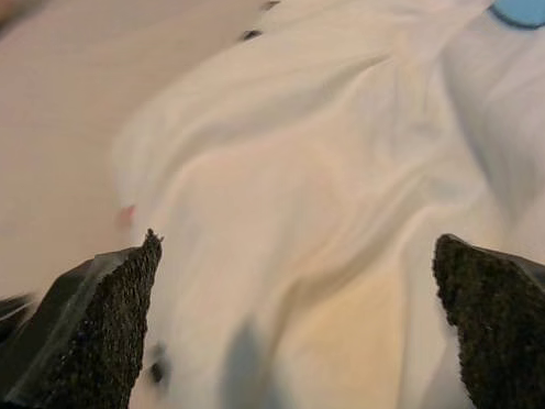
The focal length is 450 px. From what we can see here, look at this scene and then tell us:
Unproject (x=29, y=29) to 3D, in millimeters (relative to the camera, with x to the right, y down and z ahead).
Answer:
(-474, -341, 853)

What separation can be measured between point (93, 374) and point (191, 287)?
12.2 centimetres

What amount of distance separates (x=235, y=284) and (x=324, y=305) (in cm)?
4.2

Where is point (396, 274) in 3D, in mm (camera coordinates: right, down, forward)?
(41, 23, 149)

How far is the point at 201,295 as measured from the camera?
18.6 centimetres

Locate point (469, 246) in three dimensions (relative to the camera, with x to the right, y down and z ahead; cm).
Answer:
(4.2, 0.9, 9.6)

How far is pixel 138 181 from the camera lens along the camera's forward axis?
26.7 cm

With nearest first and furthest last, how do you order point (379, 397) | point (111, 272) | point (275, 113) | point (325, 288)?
1. point (111, 272)
2. point (379, 397)
3. point (325, 288)
4. point (275, 113)

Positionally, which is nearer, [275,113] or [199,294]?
[199,294]

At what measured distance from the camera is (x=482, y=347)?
87mm

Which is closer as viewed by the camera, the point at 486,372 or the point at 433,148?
the point at 486,372

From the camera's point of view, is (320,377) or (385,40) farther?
(385,40)

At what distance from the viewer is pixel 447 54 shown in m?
0.214

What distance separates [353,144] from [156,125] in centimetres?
14.5

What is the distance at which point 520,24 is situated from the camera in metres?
0.199

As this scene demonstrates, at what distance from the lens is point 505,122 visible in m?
0.164

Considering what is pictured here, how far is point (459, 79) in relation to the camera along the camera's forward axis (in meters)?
0.197

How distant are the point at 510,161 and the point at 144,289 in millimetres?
125

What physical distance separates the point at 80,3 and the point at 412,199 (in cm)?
89.3

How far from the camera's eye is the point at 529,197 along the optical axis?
13.8 cm

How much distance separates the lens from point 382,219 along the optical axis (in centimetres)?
16.4

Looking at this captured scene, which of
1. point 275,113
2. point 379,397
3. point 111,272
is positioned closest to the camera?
point 111,272

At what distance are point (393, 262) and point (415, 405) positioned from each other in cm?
4.6
